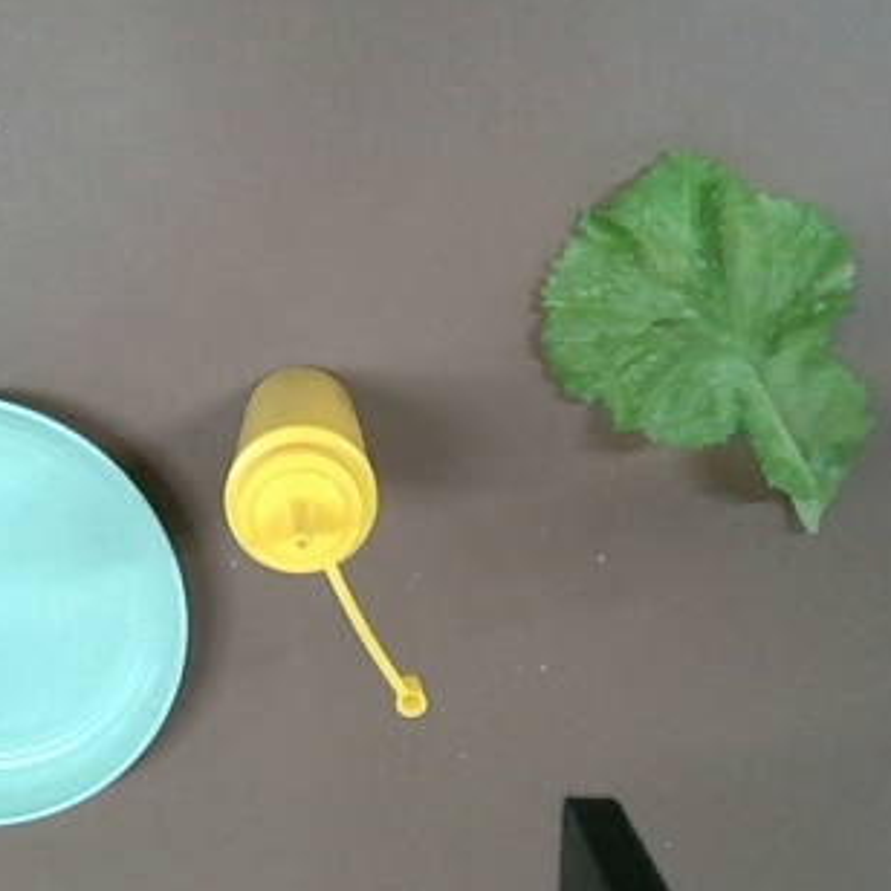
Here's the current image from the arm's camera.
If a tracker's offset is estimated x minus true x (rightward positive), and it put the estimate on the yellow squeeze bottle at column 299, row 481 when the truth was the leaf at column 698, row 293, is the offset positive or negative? negative
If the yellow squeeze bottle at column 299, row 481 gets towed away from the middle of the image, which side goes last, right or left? right
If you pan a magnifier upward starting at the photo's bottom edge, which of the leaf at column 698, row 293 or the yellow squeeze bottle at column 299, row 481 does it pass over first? the yellow squeeze bottle
